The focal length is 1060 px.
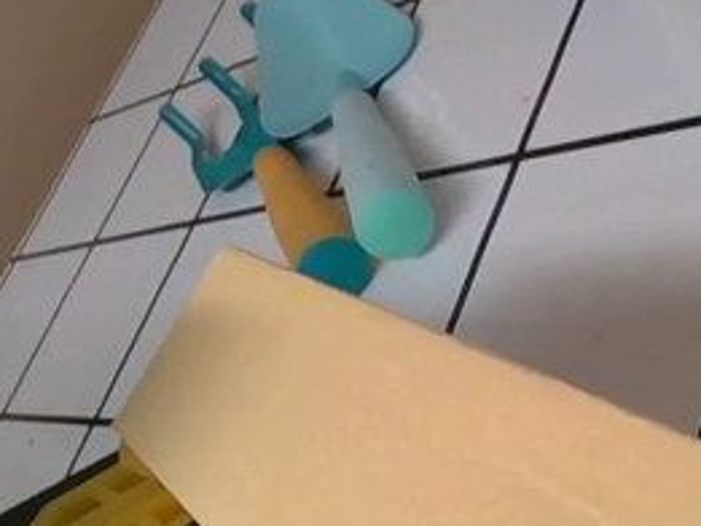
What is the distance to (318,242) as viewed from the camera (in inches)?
13.97

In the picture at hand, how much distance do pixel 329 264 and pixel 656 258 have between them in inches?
4.76

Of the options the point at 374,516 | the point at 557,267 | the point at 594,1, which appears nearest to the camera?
the point at 374,516

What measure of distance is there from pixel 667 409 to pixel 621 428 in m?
0.145

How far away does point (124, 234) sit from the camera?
0.553 m

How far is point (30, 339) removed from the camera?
0.565m

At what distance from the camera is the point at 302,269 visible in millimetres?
357

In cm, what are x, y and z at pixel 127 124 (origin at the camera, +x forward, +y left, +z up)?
(64.3, 12.3, 7.6)

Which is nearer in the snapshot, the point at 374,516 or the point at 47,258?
the point at 374,516

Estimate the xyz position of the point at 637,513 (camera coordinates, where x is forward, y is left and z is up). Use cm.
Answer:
(9.6, -2.7, -2.4)

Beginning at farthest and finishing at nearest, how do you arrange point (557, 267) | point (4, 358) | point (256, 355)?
point (4, 358), point (557, 267), point (256, 355)

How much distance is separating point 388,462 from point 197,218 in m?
0.378

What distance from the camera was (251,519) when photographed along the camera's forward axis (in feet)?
0.478

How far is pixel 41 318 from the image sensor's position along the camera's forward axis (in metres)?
0.572

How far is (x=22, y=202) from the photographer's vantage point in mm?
715

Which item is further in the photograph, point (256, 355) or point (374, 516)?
point (256, 355)

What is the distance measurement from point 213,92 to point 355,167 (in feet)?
0.736

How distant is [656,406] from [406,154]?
175 millimetres

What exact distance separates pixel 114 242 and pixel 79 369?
0.080 metres

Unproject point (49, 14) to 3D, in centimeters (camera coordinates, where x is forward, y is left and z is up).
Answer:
(76.6, 19.4, 16.0)

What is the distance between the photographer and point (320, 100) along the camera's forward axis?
446 millimetres

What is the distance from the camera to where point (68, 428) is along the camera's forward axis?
47.6 centimetres
